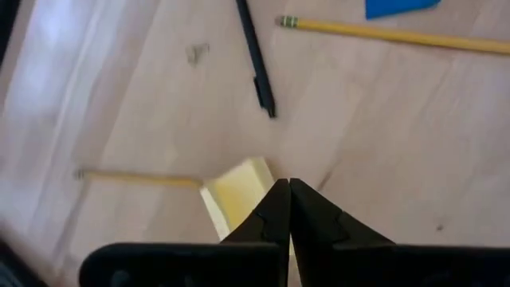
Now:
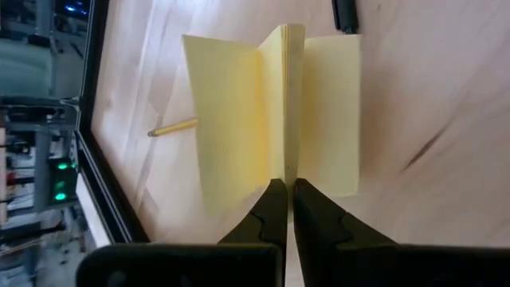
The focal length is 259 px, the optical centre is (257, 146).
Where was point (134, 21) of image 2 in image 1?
[47, 80]
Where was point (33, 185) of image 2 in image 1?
out of view
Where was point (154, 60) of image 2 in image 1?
[78, 121]
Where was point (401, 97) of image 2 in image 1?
[307, 152]
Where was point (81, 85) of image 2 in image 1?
out of view
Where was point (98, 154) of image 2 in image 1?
out of view
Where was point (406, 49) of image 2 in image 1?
[305, 122]
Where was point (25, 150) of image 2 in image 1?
out of view
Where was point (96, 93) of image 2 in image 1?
out of view
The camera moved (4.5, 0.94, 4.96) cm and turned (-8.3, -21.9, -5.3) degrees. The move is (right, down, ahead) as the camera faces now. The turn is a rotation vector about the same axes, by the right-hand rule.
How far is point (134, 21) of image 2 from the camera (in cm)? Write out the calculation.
Same point in image 1: (47, 80)
Lens distortion: small
Without the rotation = (47, 80) rotated by (8.3, 21.9, 5.3) degrees = (179, 42)
Disparity in x = 179 - 134 = 45 px
Pixels from centre = 179 - 257 = -78 px
Depth = (focal length * move right - pixels from centre * move ahead) / disparity = (259 * 4.5 - (-78) * 4.96) / 45 = (1165.5 - (-386.88)) / 45 = 1552.38 / 45 = 34.5 cm
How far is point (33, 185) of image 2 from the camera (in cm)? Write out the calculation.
Same point in image 1: out of view, so can't triangulate
Estimated depth ≈ 263.9 cm
